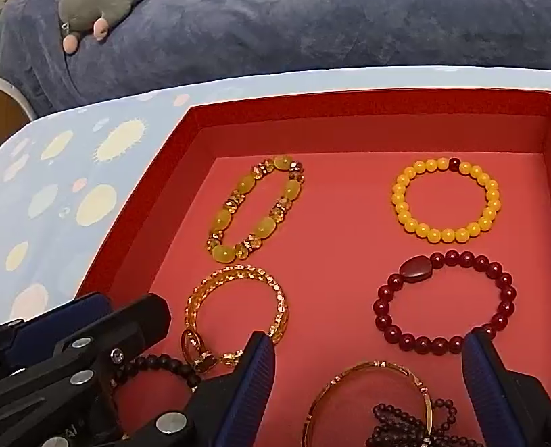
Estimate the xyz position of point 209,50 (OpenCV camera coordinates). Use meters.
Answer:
(-0.151, -0.359, 0.825)

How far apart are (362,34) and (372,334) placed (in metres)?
0.650

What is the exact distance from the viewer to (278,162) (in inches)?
11.15

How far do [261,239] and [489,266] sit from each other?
0.427 ft

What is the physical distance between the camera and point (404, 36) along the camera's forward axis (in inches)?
26.31

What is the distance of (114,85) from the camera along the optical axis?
3.144ft

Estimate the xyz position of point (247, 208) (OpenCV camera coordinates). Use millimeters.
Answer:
(-18, -9, 273)

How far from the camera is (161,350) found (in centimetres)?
22.4

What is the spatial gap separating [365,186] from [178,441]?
0.666 ft

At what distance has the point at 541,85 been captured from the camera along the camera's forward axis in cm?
26.8

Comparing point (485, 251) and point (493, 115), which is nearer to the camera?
point (485, 251)

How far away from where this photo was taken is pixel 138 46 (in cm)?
89.2

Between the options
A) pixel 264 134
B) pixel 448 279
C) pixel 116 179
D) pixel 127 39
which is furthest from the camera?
pixel 127 39

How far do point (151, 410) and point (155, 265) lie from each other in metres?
0.093

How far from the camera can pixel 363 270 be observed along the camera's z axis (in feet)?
0.703

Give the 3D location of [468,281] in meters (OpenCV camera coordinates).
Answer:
(0.094, 0.029, 0.189)

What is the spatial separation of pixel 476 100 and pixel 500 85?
9.9cm

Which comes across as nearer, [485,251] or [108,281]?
[485,251]

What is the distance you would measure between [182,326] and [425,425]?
0.463 ft

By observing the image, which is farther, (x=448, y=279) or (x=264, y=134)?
(x=264, y=134)

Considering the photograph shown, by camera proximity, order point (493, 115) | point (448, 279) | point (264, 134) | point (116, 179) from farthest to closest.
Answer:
1. point (116, 179)
2. point (264, 134)
3. point (493, 115)
4. point (448, 279)

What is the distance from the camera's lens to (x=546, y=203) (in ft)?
0.650

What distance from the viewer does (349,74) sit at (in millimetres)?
351
